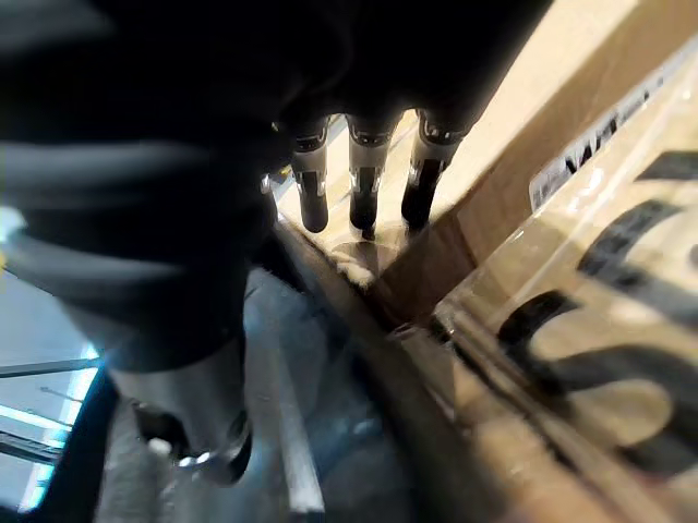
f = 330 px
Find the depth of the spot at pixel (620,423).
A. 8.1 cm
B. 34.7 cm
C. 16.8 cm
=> A.
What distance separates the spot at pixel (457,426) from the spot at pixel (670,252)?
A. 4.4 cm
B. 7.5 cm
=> B.
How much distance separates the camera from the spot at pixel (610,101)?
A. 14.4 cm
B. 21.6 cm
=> A.
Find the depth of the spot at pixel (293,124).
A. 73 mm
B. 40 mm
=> A.
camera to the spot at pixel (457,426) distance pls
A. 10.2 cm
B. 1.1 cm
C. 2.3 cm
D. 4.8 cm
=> A.
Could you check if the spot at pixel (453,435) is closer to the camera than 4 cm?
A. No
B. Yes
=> A.
